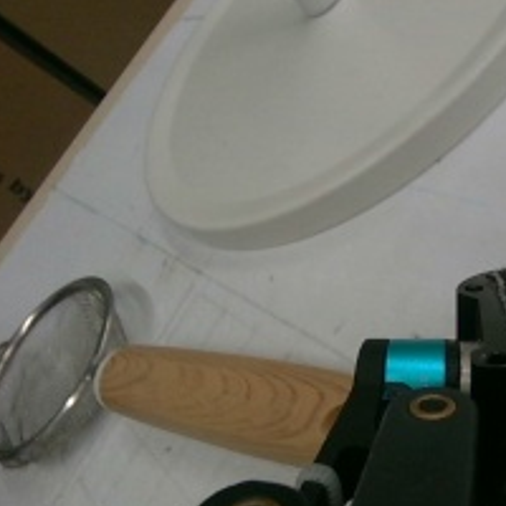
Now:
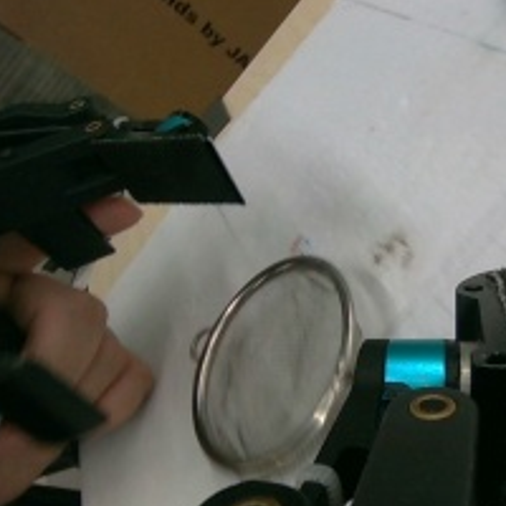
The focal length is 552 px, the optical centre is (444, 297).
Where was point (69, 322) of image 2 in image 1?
out of view
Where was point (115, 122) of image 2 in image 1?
moved
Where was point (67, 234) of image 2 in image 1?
out of view
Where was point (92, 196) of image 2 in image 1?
out of view
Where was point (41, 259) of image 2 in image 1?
out of view
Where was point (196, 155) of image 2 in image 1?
moved
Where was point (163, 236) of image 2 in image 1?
out of view
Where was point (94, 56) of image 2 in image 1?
out of view
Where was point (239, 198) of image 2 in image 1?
moved
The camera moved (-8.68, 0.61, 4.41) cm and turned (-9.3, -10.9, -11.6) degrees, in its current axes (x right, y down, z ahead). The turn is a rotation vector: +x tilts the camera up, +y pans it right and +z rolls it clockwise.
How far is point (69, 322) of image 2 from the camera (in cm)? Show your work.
Match in image 1: out of view, so can't triangulate
Depth by eye ~ 19.0 cm
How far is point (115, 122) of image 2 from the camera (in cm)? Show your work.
Match in image 1: it moved, so can't triangulate
Depth by eye ~ 16.5 cm
